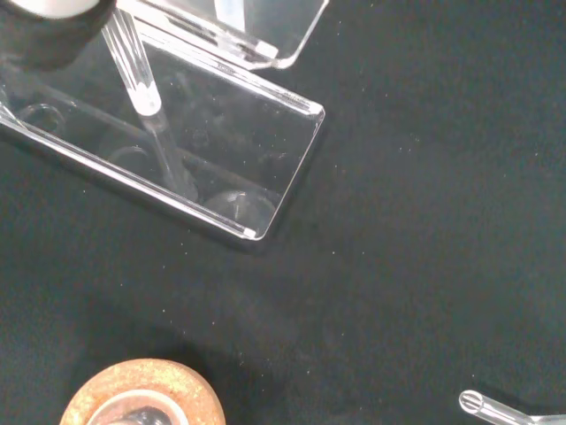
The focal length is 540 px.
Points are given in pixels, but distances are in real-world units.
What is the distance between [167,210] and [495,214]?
7.70 inches

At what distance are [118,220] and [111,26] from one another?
0.110 metres

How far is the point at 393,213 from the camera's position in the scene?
12.73 inches

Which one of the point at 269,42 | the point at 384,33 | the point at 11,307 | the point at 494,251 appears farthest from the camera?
the point at 384,33

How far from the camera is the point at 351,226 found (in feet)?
1.049

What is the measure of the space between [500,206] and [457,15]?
5.35 inches

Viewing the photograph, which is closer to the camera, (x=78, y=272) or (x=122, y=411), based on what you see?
(x=122, y=411)

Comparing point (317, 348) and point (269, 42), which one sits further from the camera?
point (317, 348)

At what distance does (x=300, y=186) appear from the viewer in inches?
12.79

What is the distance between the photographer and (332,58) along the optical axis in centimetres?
35.2

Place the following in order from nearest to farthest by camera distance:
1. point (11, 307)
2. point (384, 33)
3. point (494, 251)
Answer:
1. point (11, 307)
2. point (494, 251)
3. point (384, 33)

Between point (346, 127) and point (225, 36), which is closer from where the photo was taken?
point (225, 36)

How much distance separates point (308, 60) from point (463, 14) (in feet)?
0.370

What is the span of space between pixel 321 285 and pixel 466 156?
0.404ft

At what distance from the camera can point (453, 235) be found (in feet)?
1.055

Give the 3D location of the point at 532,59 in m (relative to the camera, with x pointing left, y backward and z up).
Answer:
(-0.163, -0.361, 0.102)

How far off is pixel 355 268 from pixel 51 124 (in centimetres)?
20.0

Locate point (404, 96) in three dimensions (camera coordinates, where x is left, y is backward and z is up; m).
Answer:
(-0.076, -0.347, 0.075)

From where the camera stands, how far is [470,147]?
0.339 metres

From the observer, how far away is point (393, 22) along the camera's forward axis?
1.191 ft

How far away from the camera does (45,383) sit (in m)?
0.285

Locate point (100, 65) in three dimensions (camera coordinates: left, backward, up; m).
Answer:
(0.115, -0.339, 0.093)

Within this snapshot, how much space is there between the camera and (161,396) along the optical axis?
0.258 meters
